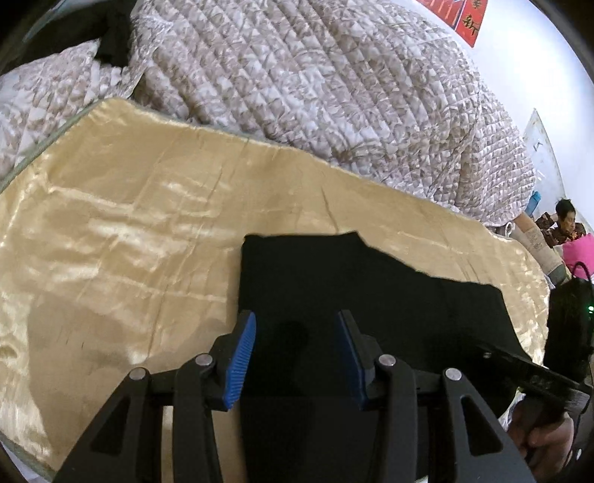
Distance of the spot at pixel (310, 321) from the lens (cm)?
The depth is 14.9cm.
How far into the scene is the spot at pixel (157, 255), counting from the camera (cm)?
It's roughly 16.1cm from the lens.
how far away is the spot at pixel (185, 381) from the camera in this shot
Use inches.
Its depth is about 2.3in.
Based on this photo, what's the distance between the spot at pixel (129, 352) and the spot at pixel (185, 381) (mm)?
It's about 75mm.
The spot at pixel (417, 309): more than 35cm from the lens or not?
No.
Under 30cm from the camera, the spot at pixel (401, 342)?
Yes.
